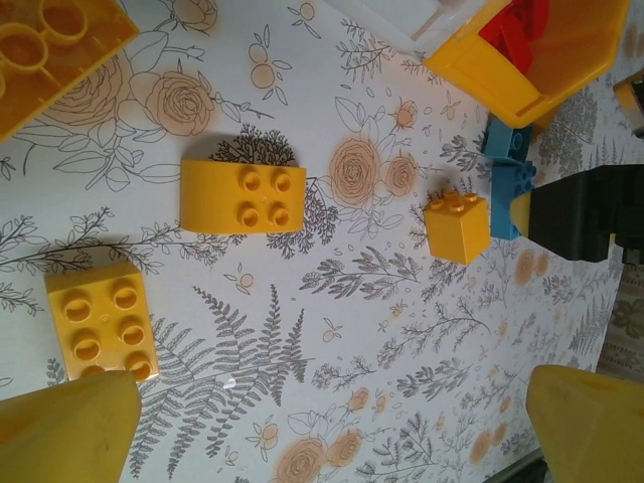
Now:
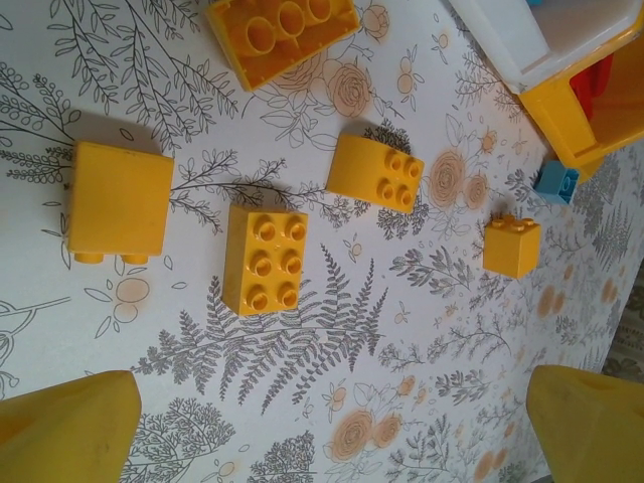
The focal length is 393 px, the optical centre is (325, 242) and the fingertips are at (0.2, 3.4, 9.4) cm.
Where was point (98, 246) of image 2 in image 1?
out of view
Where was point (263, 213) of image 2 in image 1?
[71, 288]
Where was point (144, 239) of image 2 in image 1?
out of view
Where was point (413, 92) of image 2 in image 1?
[277, 83]
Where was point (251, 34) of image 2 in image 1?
out of view
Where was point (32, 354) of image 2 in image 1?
out of view
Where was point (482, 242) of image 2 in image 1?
[423, 227]
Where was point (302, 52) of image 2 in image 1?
[60, 84]
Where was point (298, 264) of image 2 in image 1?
[139, 332]
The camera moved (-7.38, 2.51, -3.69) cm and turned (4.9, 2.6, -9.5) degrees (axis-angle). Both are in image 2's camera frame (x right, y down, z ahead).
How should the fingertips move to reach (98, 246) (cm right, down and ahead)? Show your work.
Match in image 1: out of view, so can't triangulate
Depth by eye ≈ 13.8 cm
Right of the camera = (x - centre x) · depth / focal length = (98 - 325) · 13.8 / 393 = -8.0 cm
Down from the camera = (y - centre y) · depth / focal length = (246 - 242) · 13.8 / 393 = 0.1 cm
From the fingertips = (right, down, depth) - fingertips = (-8.0, 0.1, 13.8) - (0.2, 3.4, 9.4) = (-8.2, -3.3, 4.4) cm
Is that point where the fingertips would close? no
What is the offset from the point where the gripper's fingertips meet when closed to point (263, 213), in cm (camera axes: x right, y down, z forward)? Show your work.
Match in image 1: (71, 288)
Lens distortion: small
Without the rotation = (71, 288) rotated by (-4.9, -2.6, 9.5) degrees = (35, 278)
Parallax in x = 35 - 263 = -228 px
Pixels from centre = 35 - 325 = -290 px
Depth = (focal length · move right - pixels from centre · move ahead) / parallax = (393 · (-7.38) - (-290) · (-3.69)) / (-228) = (-2900.34 - 1070.1) / (-228) = -3970.44 / (-228) = 17.4 cm
Right of the camera = (x - centre x) · depth / focal length = (263 - 325) · 17.4 / 393 = -2.7 cm
Down from the camera = (y - centre y) · depth / focal length = (213 - 242) · 17.4 / 393 = -1.3 cm
From the fingertips = (right, down, depth) - fingertips = (-2.7, -1.3, 17.4) - (0.2, 3.4, 9.4) = (-2.9, -4.7, 8.0) cm
Is that point where the fingertips would close? no
